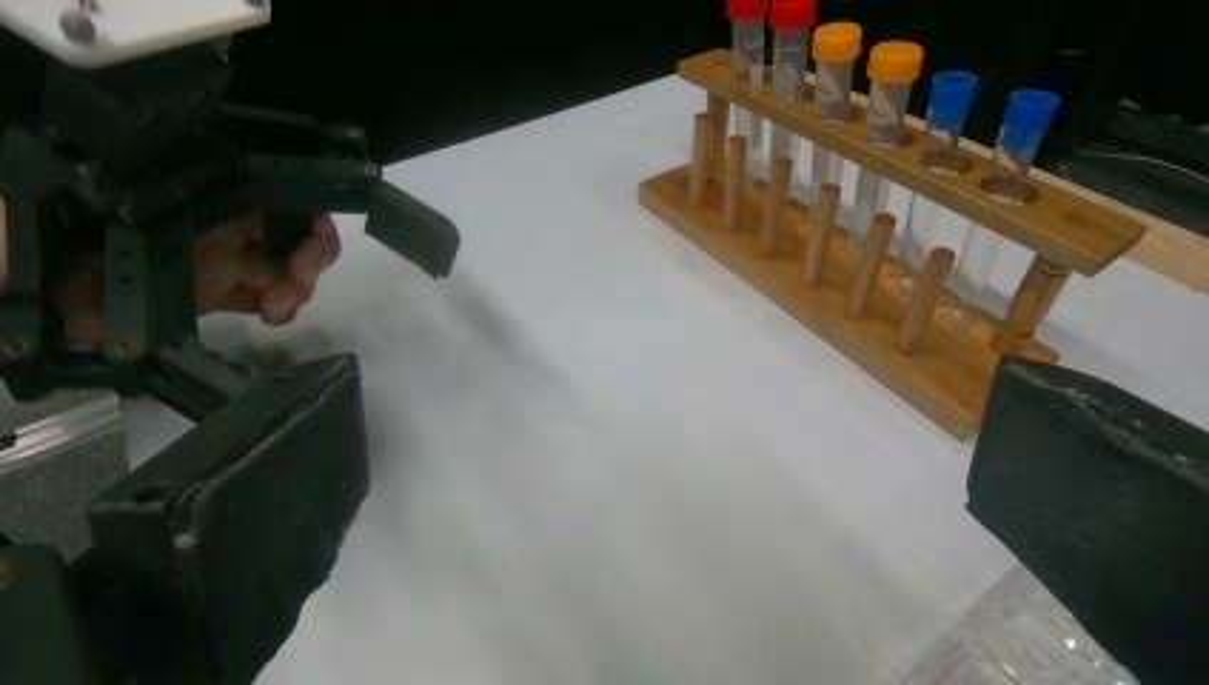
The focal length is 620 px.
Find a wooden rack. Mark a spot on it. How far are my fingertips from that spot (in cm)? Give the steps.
Where the fingertips would meet: pixel (652, 378), depth ~ 11.2 cm
Wooden rack: pixel (933, 358), depth ~ 28.6 cm
Forward = object depth - fingertip depth = 28.6 - 11.2 = 17.4 cm
Right of the fingertips ~ 14.4 cm
Down from the fingertips ~ 0.1 cm
Straight-line distance = sqrt(forward**2 + right**2 + down**2) = sqrt(17.4**2 + 14.4**2 + 0.1**2) = 22.6 cm
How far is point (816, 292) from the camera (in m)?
0.321
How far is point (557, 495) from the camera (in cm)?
25.9
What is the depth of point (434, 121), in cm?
75.3
